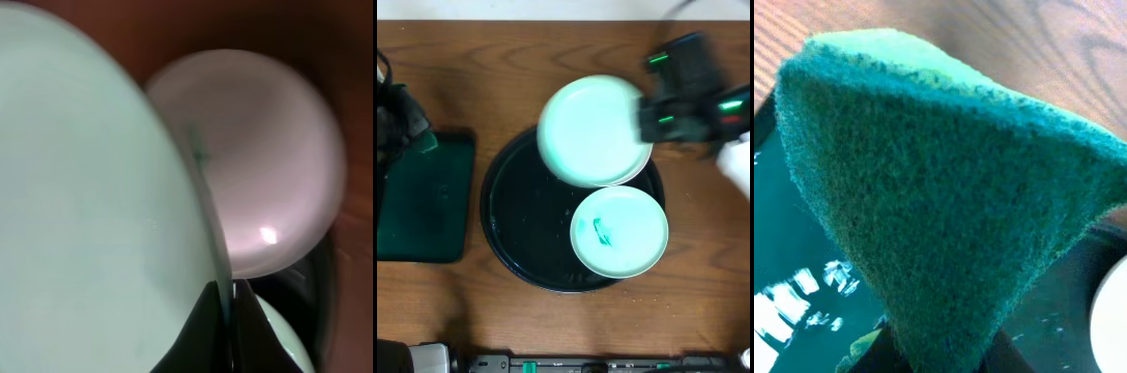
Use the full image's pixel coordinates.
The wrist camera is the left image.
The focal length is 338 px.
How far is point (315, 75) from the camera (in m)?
0.307
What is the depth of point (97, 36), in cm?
35.0
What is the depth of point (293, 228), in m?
0.288
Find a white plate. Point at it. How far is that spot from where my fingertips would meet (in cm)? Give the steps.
Where the fingertips would meet: at (221, 308), depth ≈ 9.5 cm
White plate: at (271, 156), depth ≈ 28.8 cm
Forward = object depth - fingertip depth = 28.8 - 9.5 = 19.3 cm
Right of the fingertips ≈ 4.3 cm
Down from the fingertips ≈ -6.0 cm
Distance = sqrt(forward^2 + right^2 + down^2) = sqrt(19.3^2 + 4.3^2 + (-6.0)^2) = 20.7 cm
